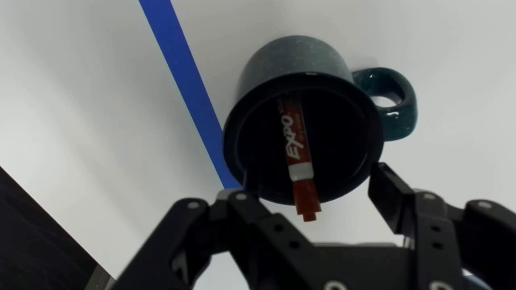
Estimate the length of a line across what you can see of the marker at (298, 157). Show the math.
Physical size: about 1.7 cm
Edge pixels: (286, 160), (310, 156)
Apparent size = sqrt((310 - 286)^2 + (160 - 156)^2) = 24 px
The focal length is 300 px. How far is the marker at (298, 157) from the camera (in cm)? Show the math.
Distance = focal length * physical size / apparent size = 300 * 1.7 / 24 = 21.2 cm
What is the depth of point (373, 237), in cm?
36.9
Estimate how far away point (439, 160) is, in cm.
29.7
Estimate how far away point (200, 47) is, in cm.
24.3
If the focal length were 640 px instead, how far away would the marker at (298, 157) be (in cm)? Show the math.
Distance = focal length * physical size / apparent size = 640 * 1.7 / 24 = 45.3 cm
